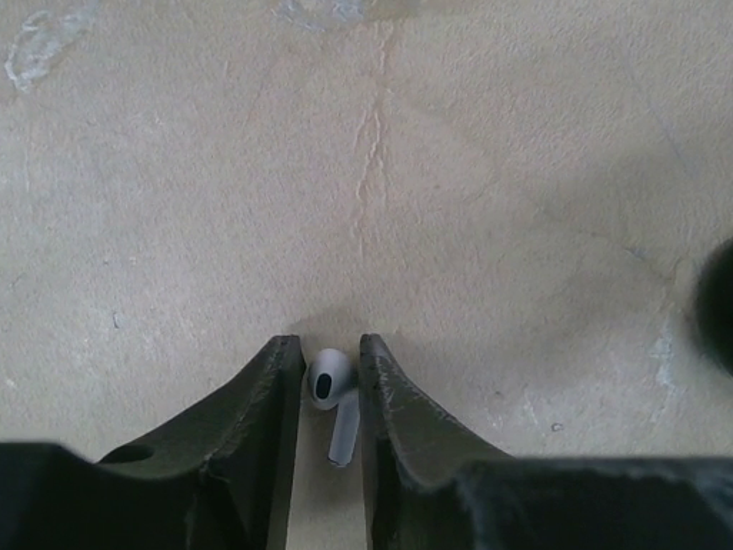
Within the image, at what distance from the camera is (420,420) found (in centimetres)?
8.8

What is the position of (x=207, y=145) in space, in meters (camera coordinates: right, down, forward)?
(-0.043, -0.035, 0.148)

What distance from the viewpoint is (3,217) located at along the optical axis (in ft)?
0.487

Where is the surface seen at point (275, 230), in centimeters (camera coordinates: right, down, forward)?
(-2.5, -1.2, 15.1)

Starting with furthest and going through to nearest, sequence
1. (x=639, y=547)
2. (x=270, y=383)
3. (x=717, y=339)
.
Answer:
(x=717, y=339), (x=270, y=383), (x=639, y=547)

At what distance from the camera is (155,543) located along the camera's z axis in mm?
50

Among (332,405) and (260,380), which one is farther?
(332,405)

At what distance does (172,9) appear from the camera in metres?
0.145

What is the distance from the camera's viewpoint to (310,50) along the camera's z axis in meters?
0.147

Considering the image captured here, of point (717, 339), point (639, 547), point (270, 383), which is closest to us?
point (639, 547)

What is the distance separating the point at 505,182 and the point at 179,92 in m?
0.092

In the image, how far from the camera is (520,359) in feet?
0.512

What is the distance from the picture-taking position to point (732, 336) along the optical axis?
0.143 m

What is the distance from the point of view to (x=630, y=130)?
0.151 m

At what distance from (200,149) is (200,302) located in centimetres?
4.2

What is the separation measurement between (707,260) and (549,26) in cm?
7.8

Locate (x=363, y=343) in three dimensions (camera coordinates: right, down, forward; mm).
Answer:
(-1, 16, 134)

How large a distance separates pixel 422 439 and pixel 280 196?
89 mm

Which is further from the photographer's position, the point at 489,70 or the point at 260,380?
the point at 489,70

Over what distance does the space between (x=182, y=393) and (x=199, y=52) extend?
0.306 feet

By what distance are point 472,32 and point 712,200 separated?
81 millimetres

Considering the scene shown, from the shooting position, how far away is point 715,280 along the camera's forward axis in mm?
147
